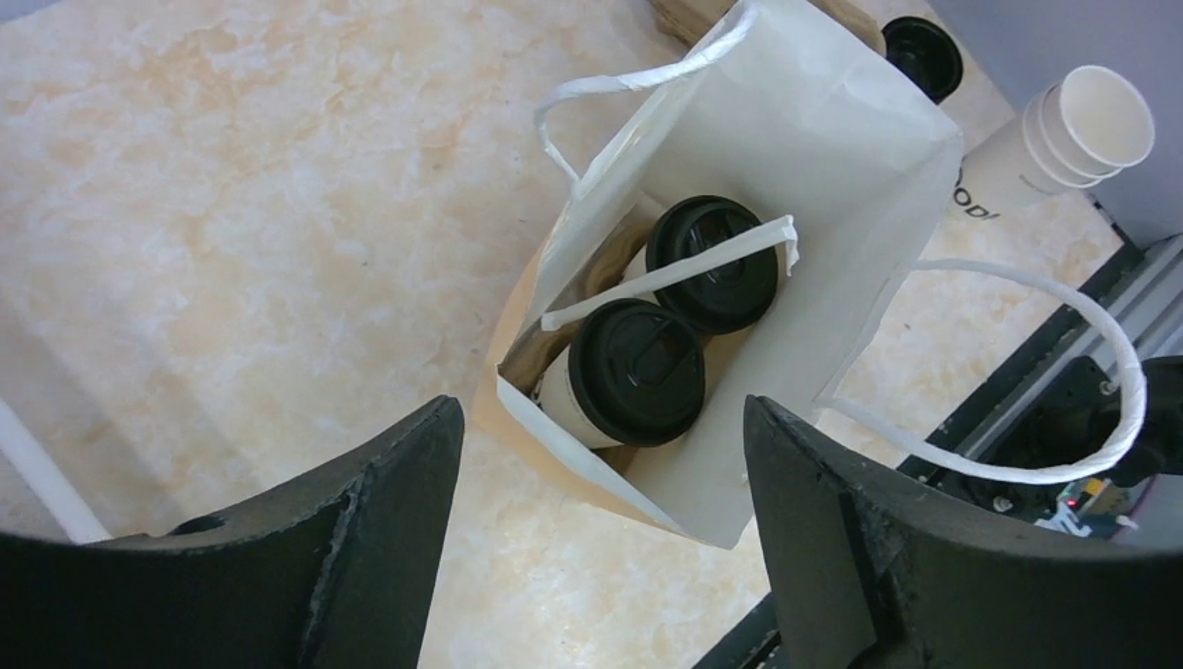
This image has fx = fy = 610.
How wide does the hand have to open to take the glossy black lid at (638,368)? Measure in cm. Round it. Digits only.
8
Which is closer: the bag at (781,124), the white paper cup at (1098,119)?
bag
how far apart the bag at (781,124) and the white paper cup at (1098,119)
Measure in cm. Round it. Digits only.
33
